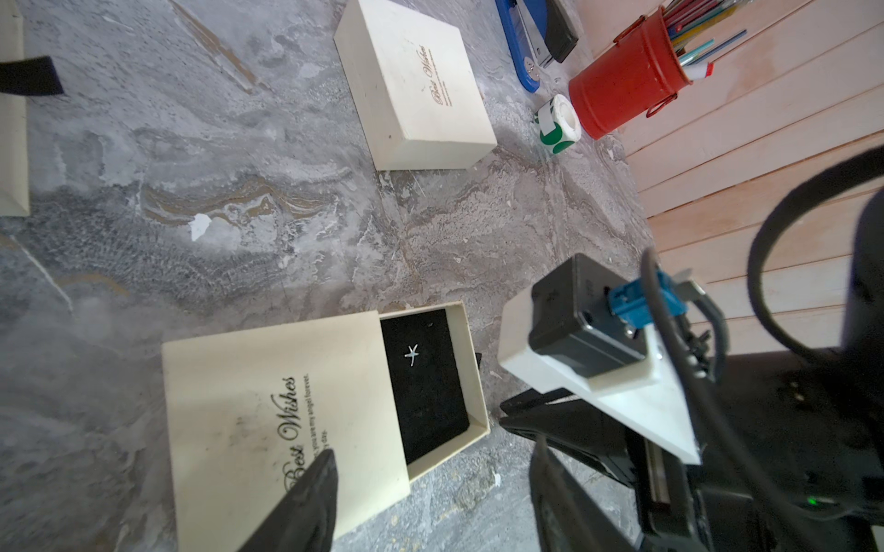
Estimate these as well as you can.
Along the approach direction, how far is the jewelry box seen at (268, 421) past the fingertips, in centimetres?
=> About 1.5 cm
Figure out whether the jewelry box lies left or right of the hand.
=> Left
